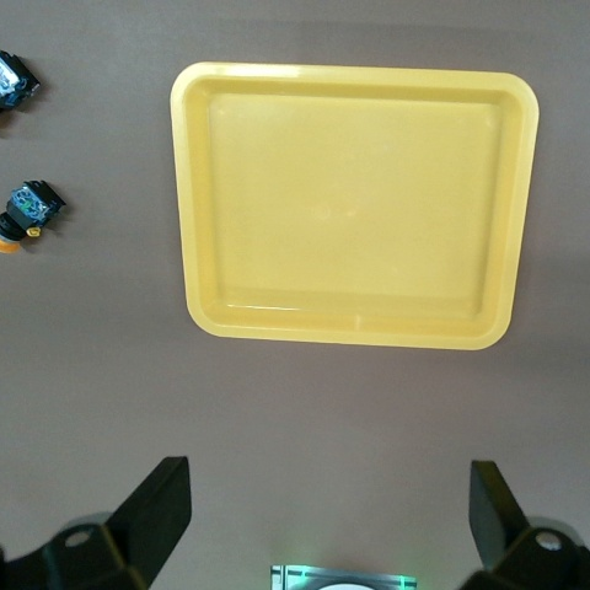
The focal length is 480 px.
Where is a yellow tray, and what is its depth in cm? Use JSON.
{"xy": [353, 204], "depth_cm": 48.1}
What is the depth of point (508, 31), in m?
0.426
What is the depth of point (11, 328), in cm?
54.1
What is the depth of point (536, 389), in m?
0.534
